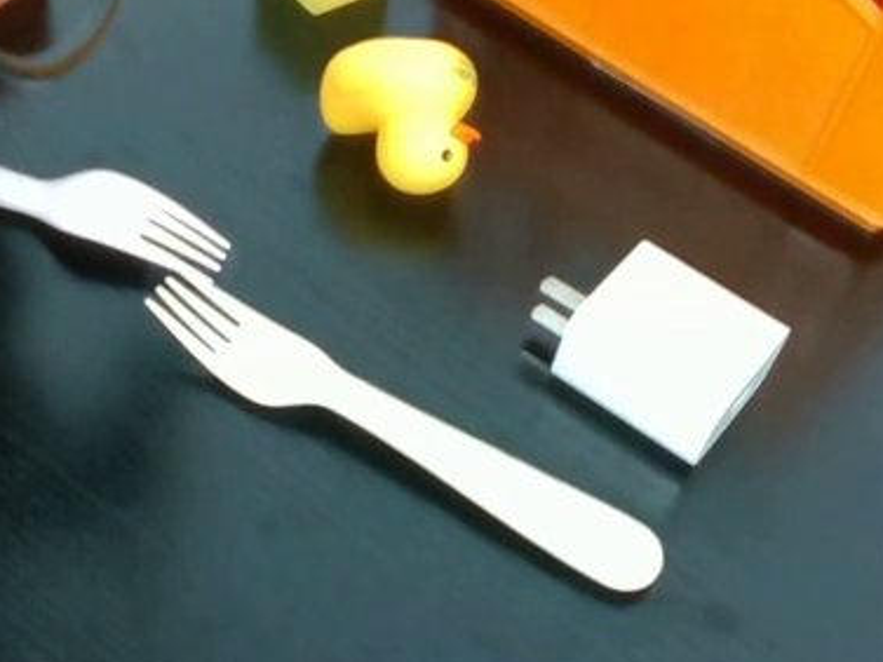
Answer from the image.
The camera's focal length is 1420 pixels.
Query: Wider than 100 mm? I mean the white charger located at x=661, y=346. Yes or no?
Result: No
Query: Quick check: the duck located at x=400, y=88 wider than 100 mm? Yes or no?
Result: No
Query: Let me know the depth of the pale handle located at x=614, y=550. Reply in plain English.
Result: 395 mm.
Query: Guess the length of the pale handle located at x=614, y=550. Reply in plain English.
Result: 105 mm or so.
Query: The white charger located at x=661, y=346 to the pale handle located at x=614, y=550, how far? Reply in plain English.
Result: Roughly 61 mm.
